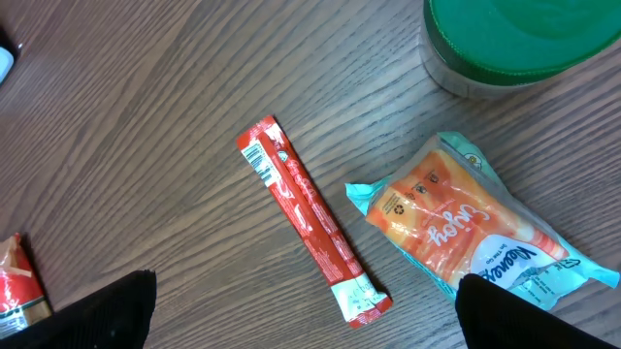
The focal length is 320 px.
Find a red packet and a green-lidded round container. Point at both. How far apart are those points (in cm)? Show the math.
Red packet: pixel (264, 144), depth ≈ 22.0 cm
Green-lidded round container: pixel (501, 44), depth ≈ 10.5 cm
Gap across the image ≈ 9.8 cm
Depth gap = 22.0 - 10.5 = 11.5 cm
Straight-line distance = √(gap across the image² + depth gap²) = √(9.8² + 11.5²) = 15.1 cm
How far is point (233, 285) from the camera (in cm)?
25.6
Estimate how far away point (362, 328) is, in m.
0.226
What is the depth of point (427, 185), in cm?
14.2
